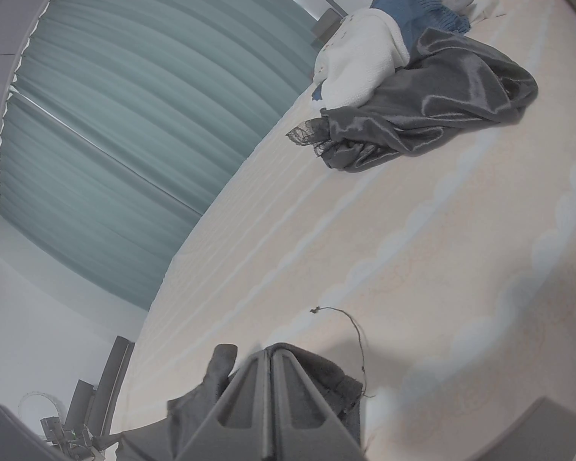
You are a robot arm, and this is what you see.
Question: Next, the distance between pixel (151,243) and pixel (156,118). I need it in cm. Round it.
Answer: 109 cm.

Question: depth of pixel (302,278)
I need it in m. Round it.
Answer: 0.18 m.

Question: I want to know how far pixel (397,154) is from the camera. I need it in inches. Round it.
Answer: 7 in.

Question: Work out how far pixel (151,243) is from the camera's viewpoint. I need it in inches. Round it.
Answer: 62 in.

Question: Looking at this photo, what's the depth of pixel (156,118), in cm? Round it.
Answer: 112 cm.

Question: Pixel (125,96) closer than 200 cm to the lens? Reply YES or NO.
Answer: YES.

